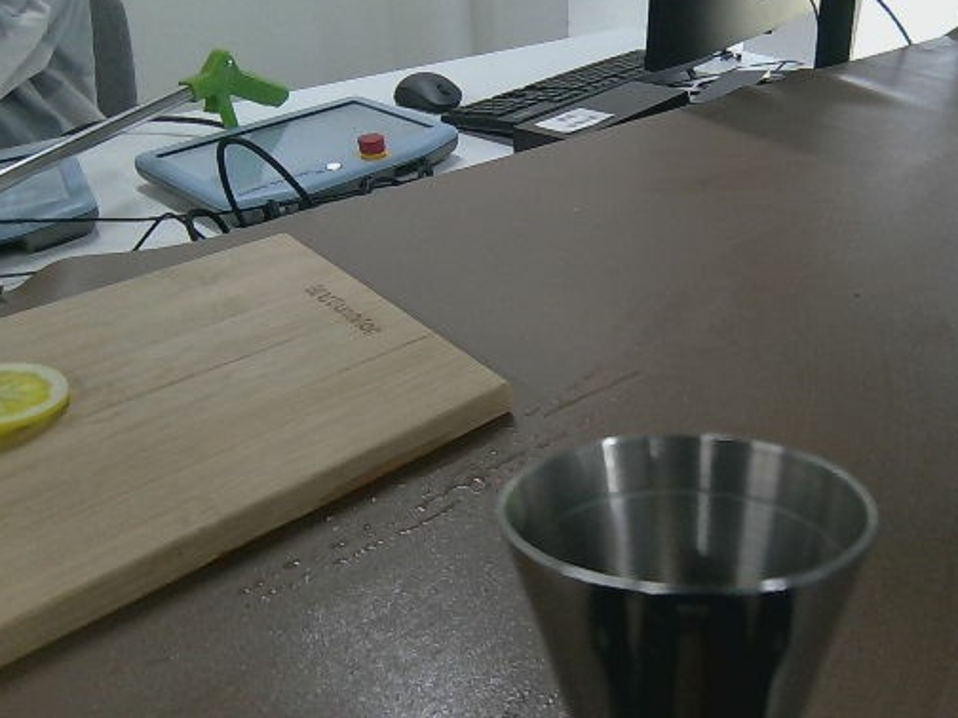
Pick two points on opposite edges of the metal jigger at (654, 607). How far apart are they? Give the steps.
True span ~ 3.6 cm
Opposite edges: (533, 607), (841, 607)
Apparent span = 841 - 533 = 308 px
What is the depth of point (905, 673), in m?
0.296
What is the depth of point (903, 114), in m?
0.845
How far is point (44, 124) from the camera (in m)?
1.166
